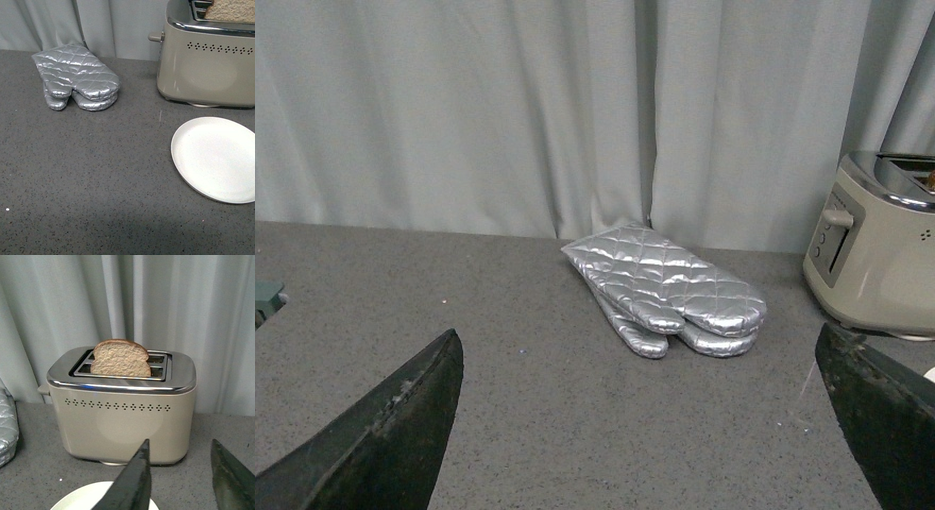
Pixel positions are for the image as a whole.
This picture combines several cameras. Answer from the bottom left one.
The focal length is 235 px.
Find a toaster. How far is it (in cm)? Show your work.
Position in the image: (124, 416)
Edges: (52, 402), (192, 411)
Span in pixels = sqrt((192 - 52)^2 + (411 - 402)^2) = 140 px
Physical span ≈ 23.6 cm
Distance = focal length * physical span / span in pixels = 235 * 23.6 / 140 = 39.6 cm
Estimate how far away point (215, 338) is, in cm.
52.1
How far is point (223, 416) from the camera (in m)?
0.601
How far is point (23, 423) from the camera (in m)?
0.556
